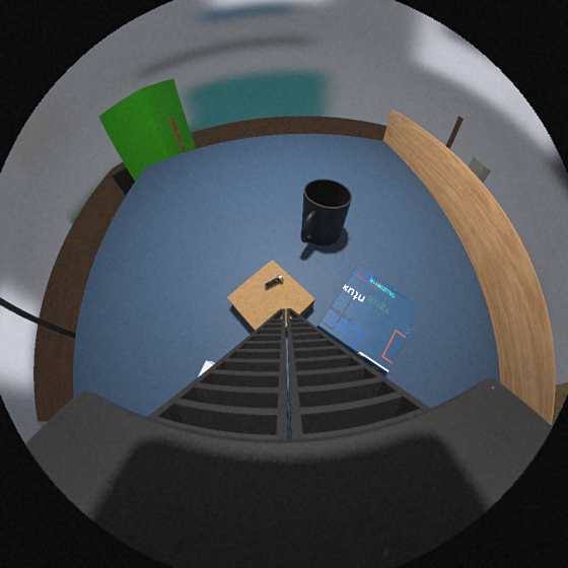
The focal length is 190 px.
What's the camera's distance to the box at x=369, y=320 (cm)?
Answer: 26.6
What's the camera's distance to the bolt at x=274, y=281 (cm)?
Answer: 29.3
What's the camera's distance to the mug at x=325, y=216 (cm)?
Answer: 29.5
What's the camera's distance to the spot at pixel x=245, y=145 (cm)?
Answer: 58.8
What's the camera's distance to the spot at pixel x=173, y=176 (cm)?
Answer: 53.0
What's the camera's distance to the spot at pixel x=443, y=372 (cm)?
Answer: 24.6
